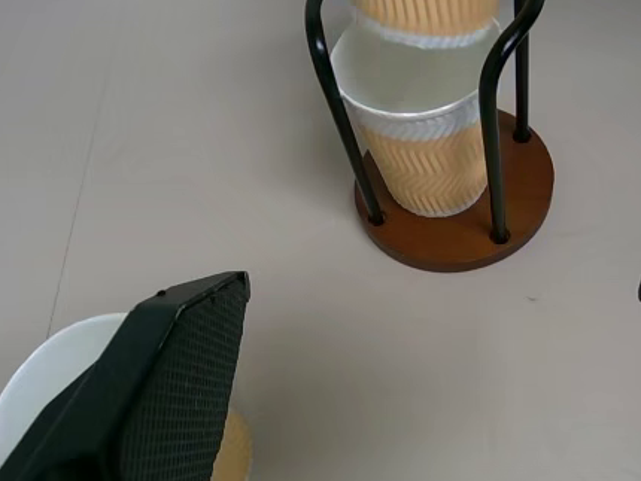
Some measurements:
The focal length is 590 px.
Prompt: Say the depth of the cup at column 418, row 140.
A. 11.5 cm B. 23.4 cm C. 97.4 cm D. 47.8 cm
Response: B

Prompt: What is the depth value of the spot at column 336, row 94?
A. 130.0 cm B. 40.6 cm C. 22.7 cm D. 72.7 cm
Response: C

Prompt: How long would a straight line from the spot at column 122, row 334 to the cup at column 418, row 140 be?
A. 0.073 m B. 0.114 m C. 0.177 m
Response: C

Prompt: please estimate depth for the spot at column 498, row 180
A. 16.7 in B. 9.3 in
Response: B

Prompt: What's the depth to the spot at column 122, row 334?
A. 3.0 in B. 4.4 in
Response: A

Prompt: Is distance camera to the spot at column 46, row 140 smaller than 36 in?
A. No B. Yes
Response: B

